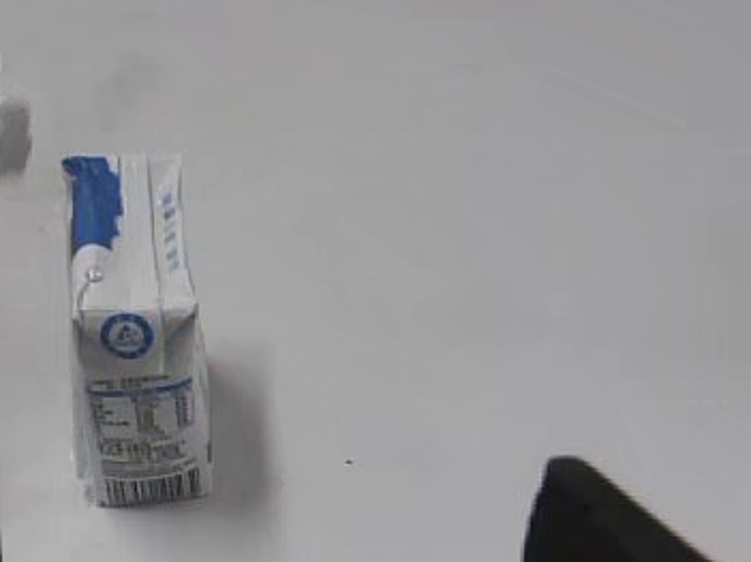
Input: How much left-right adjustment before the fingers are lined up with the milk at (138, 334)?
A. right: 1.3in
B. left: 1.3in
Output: B
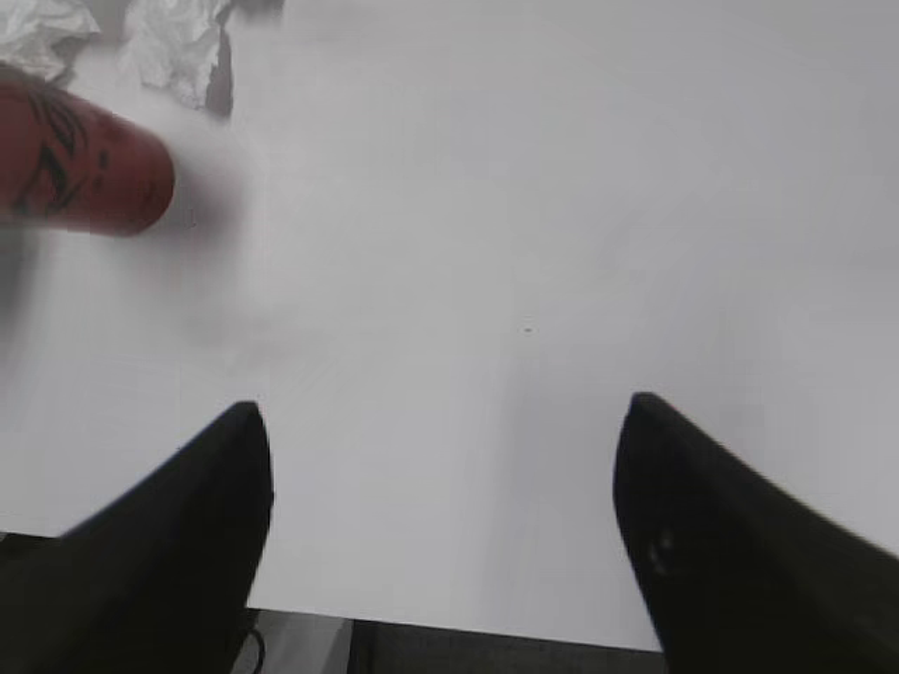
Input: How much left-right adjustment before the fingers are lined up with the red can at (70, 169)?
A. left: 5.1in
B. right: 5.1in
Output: A
